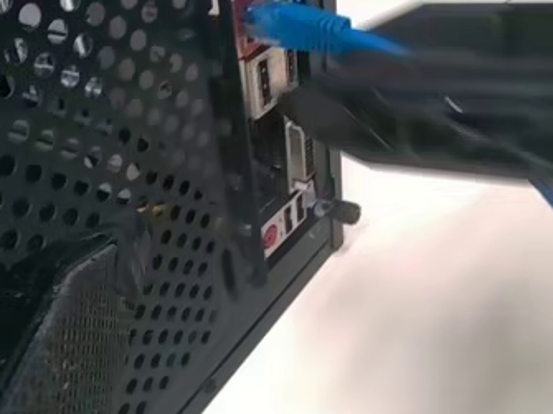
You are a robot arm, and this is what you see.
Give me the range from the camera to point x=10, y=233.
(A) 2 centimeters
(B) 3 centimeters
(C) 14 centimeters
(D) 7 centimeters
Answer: (C) 14 centimeters
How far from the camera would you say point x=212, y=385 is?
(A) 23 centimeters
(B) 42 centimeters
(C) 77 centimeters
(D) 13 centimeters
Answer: (A) 23 centimeters
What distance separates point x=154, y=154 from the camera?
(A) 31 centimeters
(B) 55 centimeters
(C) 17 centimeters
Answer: (C) 17 centimeters
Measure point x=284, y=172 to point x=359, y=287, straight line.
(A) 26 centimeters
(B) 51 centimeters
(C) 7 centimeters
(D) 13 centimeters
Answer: (C) 7 centimeters
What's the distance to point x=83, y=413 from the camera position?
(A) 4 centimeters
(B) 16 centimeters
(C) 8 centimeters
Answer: (C) 8 centimeters
